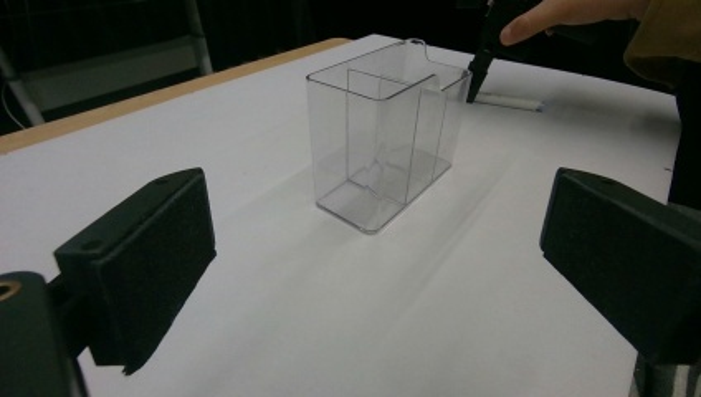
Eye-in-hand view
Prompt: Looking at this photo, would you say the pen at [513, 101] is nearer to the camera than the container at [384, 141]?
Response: No

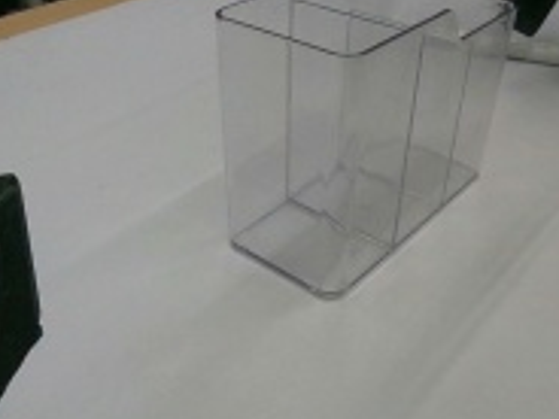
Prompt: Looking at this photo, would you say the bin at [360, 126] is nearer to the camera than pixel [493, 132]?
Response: Yes

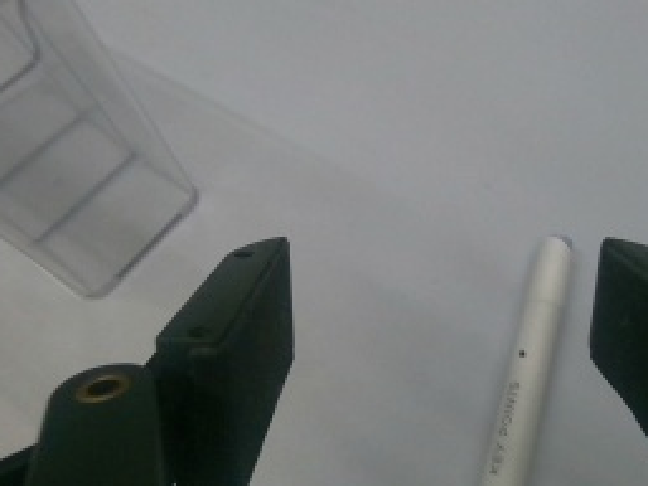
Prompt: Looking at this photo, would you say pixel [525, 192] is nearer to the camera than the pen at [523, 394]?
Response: No

